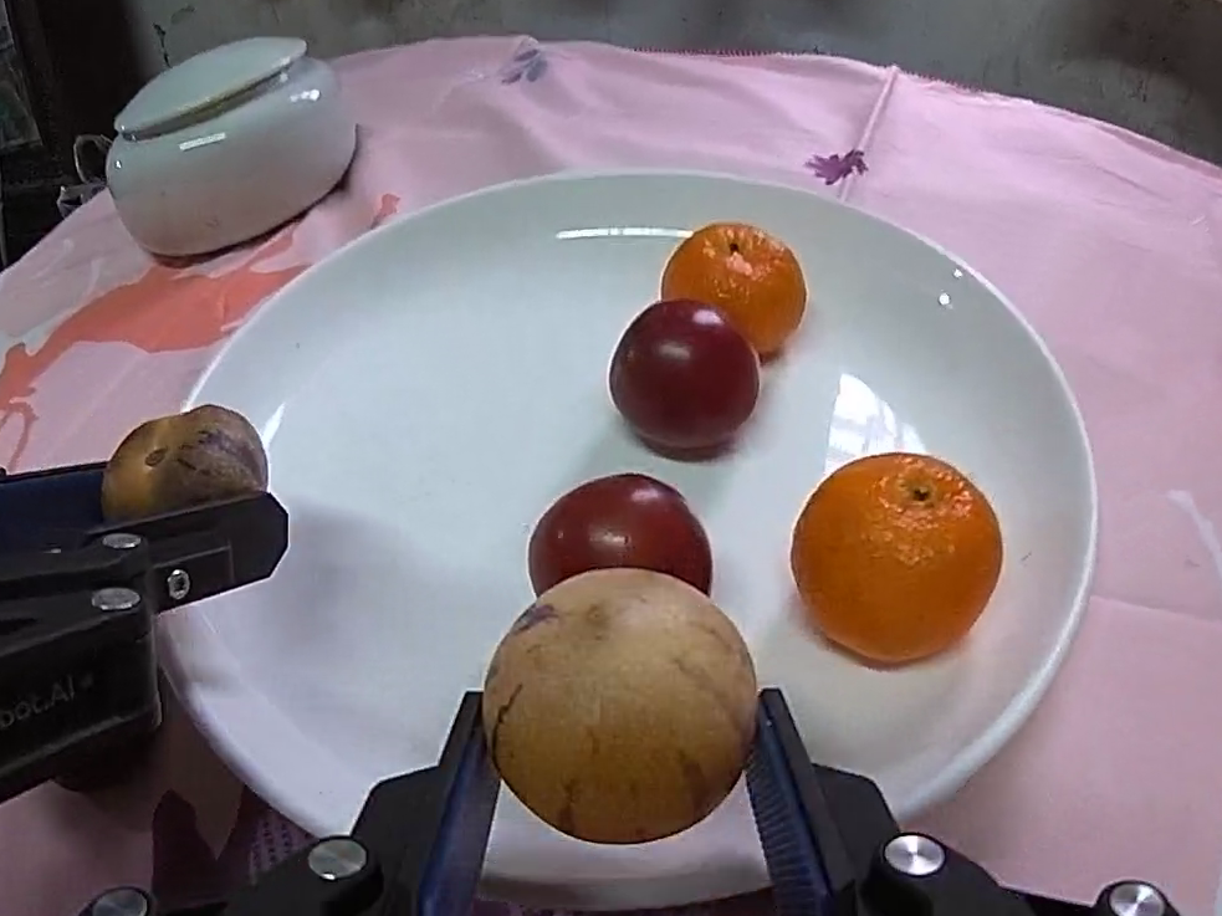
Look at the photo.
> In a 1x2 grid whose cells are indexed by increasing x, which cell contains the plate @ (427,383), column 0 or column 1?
column 0
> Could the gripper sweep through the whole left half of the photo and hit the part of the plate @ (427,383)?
yes
